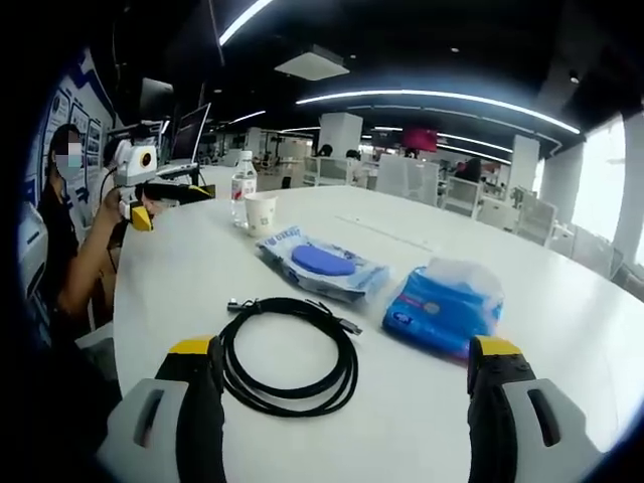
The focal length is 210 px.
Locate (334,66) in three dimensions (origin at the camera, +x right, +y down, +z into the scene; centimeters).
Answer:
(-9.4, -290.6, 258.8)

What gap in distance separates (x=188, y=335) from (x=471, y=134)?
566.2 cm

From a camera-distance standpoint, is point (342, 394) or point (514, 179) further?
point (514, 179)

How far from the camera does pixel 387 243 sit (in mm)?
470

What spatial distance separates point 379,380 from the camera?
165 millimetres

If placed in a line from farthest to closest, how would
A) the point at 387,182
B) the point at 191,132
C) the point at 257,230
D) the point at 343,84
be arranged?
the point at 343,84
the point at 387,182
the point at 191,132
the point at 257,230

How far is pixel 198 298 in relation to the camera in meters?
0.232

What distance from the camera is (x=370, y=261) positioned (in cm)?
34.7

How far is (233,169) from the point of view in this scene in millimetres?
2007

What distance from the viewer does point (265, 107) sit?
168.89 inches

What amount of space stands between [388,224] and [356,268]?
0.308 m

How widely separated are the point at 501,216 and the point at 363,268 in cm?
299.6

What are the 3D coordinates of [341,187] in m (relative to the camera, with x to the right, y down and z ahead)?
(0.008, -0.319, 1.152)

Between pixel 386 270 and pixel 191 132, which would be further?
pixel 191 132

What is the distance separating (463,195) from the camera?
2329 millimetres

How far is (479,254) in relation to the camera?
475 millimetres

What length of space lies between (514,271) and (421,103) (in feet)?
15.513
